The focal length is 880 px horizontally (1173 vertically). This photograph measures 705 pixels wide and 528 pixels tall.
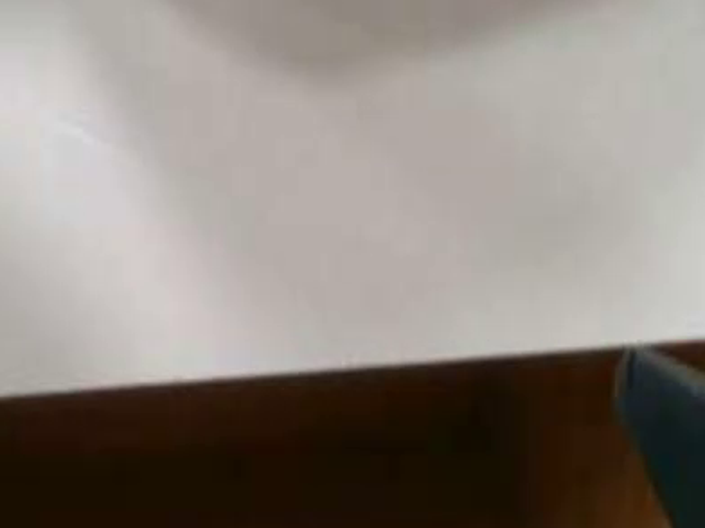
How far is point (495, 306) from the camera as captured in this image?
0.315 meters

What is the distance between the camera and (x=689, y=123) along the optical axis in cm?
30.6

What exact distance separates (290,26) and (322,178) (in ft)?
0.126

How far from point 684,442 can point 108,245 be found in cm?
20.7

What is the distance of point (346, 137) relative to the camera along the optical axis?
286 mm

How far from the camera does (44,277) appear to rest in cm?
28.3

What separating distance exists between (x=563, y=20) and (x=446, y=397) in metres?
0.406

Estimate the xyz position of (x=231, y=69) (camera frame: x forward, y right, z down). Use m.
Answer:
(0.273, -0.038, -0.045)

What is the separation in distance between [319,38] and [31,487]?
1.477ft

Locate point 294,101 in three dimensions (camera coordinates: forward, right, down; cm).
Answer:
(28.0, -1.9, -3.8)

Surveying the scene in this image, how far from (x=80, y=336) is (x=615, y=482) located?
0.920 feet

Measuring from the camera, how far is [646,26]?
29.3 centimetres

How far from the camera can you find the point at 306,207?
29.2 centimetres

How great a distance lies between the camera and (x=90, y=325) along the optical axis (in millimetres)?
291

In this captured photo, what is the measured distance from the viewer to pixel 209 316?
298 mm

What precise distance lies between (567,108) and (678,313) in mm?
73

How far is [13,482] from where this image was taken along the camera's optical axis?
620mm

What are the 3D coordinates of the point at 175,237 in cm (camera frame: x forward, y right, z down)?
(28.7, -5.9, -0.7)
